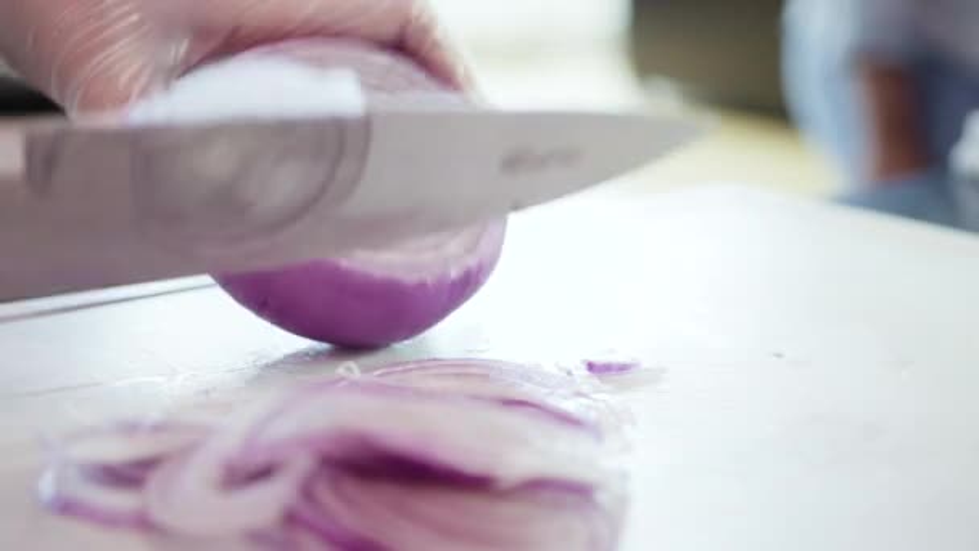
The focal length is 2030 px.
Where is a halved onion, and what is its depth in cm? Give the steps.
Position in the image: (364, 274)
Endpoints: (258, 49), (416, 335)
Span in pixels = √((416 − 258)² + (335 − 49)²) = 327 px
True span ≈ 8.0 cm
Depth = focal length × true span ÷ span in pixels = 2030 × 8.0 ÷ 327 = 49.7 cm
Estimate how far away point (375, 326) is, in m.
0.503
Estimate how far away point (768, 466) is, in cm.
44.8
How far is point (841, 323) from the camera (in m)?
0.546
